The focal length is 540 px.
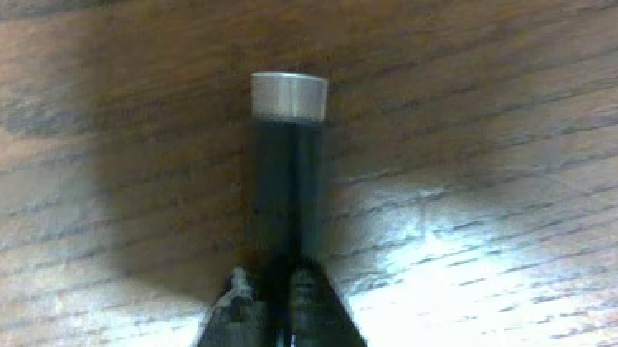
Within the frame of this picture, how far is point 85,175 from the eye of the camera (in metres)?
0.091

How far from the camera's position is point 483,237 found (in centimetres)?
9.4

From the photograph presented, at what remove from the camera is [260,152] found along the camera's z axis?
89 millimetres

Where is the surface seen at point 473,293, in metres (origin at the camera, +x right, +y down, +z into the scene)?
(0.028, 0.021, 0.098)

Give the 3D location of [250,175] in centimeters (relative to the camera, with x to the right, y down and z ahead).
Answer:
(-1.0, 0.0, 9.0)

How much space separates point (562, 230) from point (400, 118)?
1.33 inches

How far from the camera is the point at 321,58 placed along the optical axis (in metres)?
0.084

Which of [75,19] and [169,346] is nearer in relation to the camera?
[75,19]

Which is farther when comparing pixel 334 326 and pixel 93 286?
pixel 93 286

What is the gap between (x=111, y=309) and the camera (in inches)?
3.93

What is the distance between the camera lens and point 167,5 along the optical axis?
81 mm

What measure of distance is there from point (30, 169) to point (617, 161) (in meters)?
0.098

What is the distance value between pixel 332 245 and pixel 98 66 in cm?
5.0

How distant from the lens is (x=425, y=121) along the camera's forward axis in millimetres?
87

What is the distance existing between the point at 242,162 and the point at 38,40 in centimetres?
3.9

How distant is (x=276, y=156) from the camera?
88 mm

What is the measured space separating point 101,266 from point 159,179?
0.069 feet

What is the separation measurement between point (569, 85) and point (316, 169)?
0.136 feet

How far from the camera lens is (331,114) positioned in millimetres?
87

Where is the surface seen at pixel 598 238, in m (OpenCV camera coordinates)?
(0.048, 0.011, 0.095)
